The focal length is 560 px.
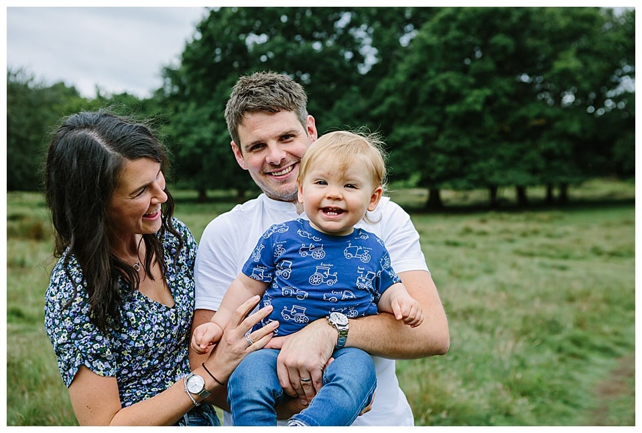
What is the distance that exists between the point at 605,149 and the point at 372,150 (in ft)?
81.9

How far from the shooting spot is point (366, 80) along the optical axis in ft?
80.5

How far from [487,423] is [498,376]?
1008 millimetres

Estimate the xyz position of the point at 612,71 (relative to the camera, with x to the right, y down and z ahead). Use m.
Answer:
(11.70, -5.82, 22.59)

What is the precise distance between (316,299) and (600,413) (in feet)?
15.6

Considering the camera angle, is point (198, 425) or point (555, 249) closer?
point (198, 425)

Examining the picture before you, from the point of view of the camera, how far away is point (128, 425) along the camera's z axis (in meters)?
2.23

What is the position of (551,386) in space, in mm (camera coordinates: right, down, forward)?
(2561, 1881, 6238)

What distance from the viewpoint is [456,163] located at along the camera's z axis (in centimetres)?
2327

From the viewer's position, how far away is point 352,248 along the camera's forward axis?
243 centimetres

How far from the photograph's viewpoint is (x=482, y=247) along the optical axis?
1323 centimetres

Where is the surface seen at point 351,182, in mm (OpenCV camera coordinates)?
(131, -144, 2424)

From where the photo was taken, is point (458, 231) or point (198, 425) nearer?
point (198, 425)

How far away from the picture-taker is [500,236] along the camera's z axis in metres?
14.8

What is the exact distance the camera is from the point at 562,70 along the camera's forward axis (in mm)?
21516

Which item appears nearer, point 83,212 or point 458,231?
point 83,212

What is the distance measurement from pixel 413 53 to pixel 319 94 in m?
4.55

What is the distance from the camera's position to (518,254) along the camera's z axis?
1288cm

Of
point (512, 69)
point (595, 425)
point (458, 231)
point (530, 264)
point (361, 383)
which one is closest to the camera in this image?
point (361, 383)

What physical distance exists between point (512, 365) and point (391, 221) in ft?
15.4

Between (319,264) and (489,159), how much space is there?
870 inches

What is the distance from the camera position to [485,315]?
319 inches

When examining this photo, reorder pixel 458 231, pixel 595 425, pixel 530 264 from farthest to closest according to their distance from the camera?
pixel 458 231 → pixel 530 264 → pixel 595 425
